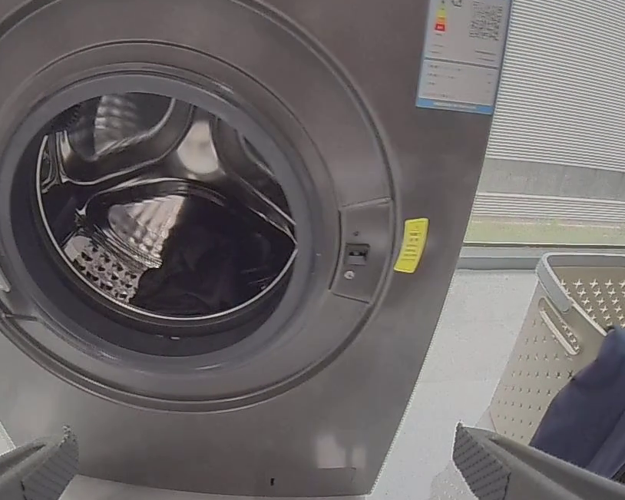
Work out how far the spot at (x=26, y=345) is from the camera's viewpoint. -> ~39.7 centimeters
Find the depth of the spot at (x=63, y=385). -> ~42.7 centimeters
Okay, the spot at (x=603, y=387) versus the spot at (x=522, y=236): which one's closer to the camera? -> the spot at (x=603, y=387)
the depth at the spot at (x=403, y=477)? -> ~64.5 centimeters
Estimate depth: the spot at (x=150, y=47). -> ~26.3 centimeters
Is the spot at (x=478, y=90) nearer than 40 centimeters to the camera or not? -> yes
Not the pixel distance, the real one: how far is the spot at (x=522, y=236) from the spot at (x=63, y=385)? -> ~141.8 centimeters
